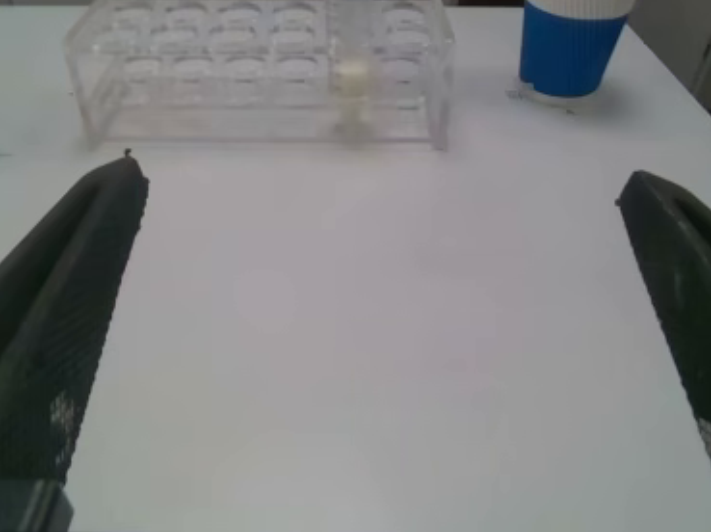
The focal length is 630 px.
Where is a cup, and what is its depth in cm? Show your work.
Pixel: (577, 10)
Endpoints: (524, 24), (620, 31)
Size in pixels = sqrt((620 - 524)**2 + (31 - 24)**2) = 96 px
True size ~ 6.3 cm
Depth = focal length * true size / size in pixels = 630 * 6.3 / 96 = 41.3 cm
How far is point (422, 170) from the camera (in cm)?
39.6
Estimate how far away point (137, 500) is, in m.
0.236
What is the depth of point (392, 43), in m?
0.391
